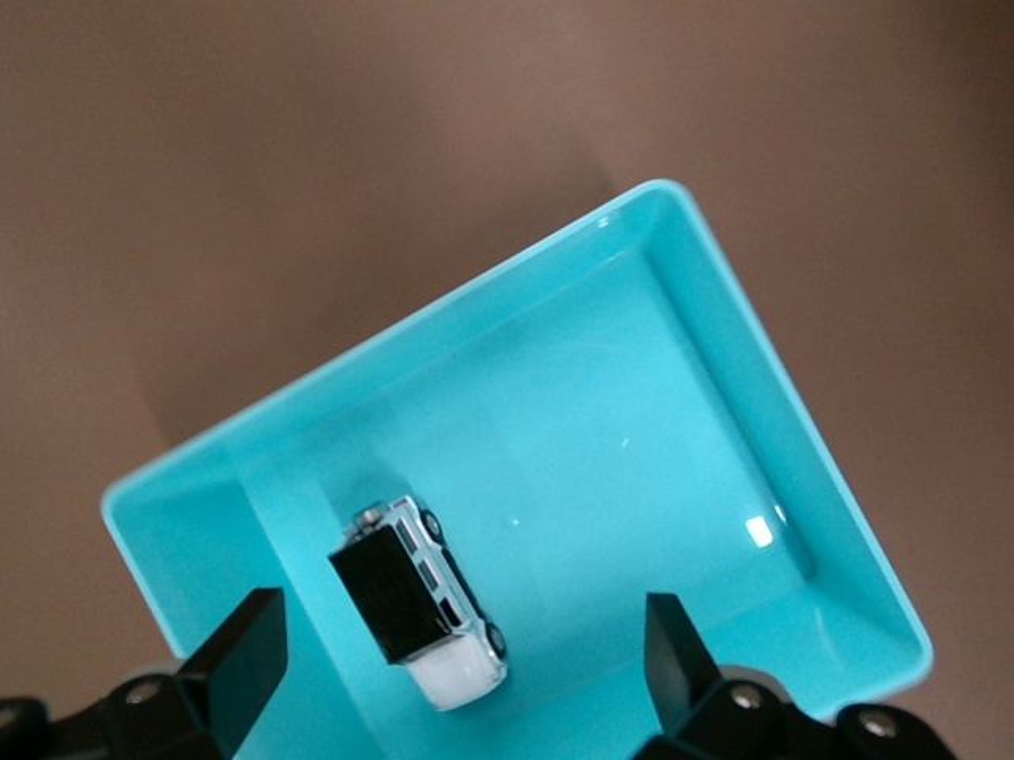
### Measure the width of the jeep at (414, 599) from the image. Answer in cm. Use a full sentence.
The real width of the jeep at (414, 599) is roughly 5.5 cm.

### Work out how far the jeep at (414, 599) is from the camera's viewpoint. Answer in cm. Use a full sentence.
Along the camera's viewing axis, the jeep at (414, 599) is 30.6 cm out.

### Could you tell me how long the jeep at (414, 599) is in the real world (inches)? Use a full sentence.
At its longest, the jeep at (414, 599) measures roughly 4.5 in.

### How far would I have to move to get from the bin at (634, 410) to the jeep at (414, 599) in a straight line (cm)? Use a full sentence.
The bin at (634, 410) and the jeep at (414, 599) are 15.1 cm apart.

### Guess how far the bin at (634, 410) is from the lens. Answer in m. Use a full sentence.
The bin at (634, 410) lies at roughly 0.332 m from the camera.

